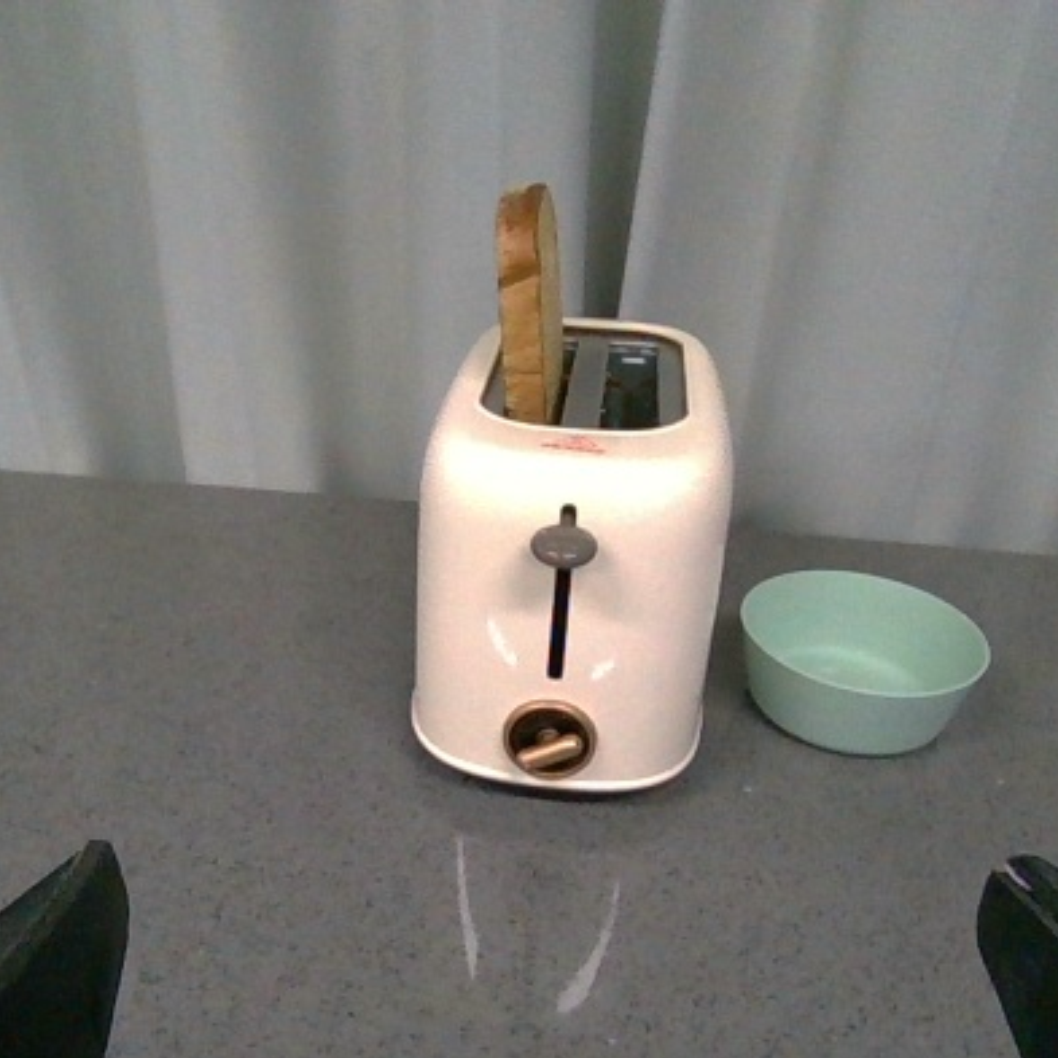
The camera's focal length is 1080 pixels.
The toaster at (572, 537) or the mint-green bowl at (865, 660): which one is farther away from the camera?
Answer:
The mint-green bowl.
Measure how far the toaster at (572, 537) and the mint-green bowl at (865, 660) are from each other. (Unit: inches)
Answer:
About 10.5 in.
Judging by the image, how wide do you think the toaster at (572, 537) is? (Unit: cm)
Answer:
roughly 12.1 cm
